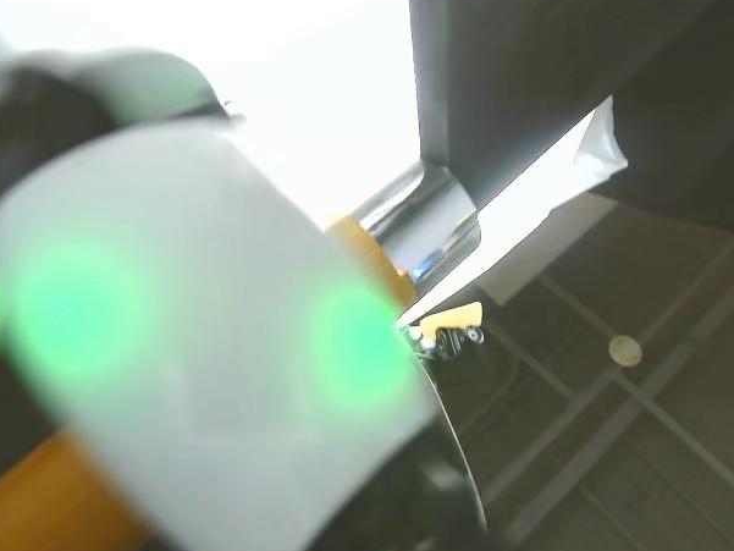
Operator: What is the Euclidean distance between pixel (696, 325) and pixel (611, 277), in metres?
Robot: 0.56 meters.
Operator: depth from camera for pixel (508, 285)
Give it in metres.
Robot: 2.18 meters.
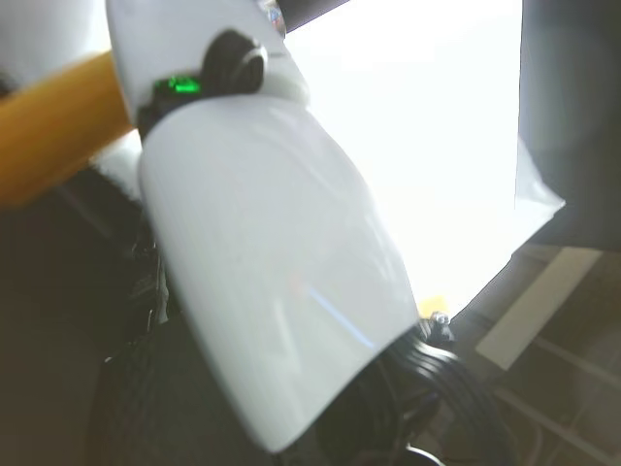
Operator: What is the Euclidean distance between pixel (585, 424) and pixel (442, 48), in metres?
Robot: 2.32 meters.
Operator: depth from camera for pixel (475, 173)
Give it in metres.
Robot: 0.54 meters.
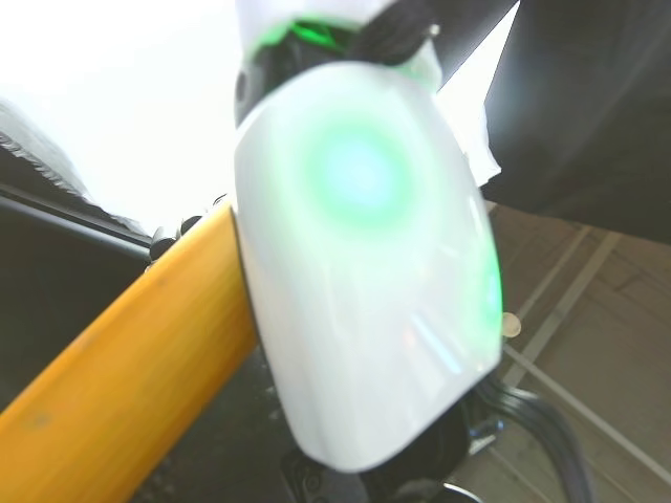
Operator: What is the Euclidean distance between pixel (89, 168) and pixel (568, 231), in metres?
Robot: 3.27 meters.
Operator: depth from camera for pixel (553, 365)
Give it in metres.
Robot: 2.50 meters.
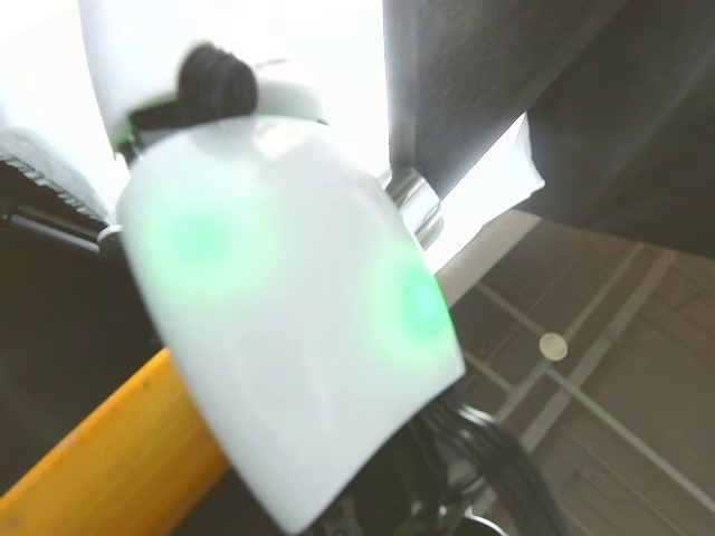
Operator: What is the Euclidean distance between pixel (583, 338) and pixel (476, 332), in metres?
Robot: 0.75 meters.
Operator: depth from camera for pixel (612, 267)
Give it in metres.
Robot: 2.69 meters.
